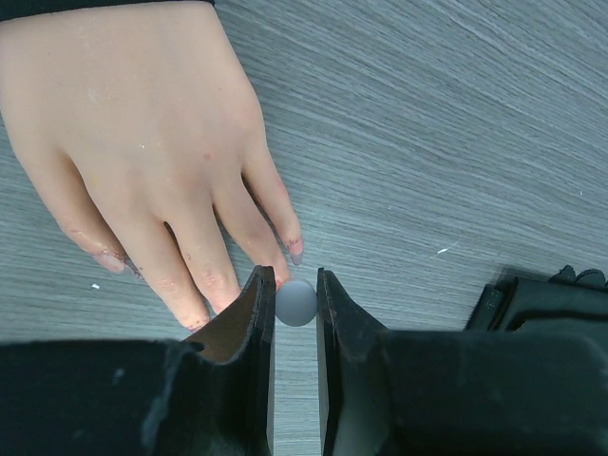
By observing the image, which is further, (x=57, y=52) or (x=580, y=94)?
(x=580, y=94)

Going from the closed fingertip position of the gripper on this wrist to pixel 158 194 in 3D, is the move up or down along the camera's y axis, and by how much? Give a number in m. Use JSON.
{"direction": "up", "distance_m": 0.031}

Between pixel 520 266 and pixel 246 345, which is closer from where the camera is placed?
pixel 246 345

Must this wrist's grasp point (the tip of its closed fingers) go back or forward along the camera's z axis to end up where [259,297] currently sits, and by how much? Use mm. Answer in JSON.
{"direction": "back", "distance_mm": 42}

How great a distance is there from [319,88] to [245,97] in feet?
0.17

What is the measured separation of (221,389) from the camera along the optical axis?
4.9 centimetres

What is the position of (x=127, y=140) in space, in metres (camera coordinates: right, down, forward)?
(-0.057, -0.029, 0.120)

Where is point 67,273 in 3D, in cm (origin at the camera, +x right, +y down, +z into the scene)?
(-10.5, 1.9, 16.4)

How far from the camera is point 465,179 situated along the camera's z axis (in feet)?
0.71

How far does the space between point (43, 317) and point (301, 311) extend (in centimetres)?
12.4

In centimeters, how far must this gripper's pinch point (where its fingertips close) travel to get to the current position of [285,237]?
2.7

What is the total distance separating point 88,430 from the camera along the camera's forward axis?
29 millimetres

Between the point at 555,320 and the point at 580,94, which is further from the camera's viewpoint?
the point at 555,320

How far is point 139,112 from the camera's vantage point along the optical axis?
11.7 cm

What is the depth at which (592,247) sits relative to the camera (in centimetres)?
27.4

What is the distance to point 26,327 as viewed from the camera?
0.17 m

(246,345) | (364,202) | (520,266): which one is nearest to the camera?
(246,345)

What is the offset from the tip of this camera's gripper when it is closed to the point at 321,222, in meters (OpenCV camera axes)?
(0.012, -0.022, 0.047)

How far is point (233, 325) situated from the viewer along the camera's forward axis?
8.7 cm

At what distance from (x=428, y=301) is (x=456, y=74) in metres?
0.14

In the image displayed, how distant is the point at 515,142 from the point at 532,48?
5.1 cm

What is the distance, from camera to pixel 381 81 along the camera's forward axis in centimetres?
18.1

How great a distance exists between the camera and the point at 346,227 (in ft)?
0.66

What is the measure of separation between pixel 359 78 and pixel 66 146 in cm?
12.7

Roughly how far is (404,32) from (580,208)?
0.18 m

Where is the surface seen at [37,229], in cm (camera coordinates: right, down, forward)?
(-11.2, 0.0, 15.5)

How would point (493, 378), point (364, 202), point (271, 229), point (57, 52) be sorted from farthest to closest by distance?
point (364, 202) → point (271, 229) → point (57, 52) → point (493, 378)
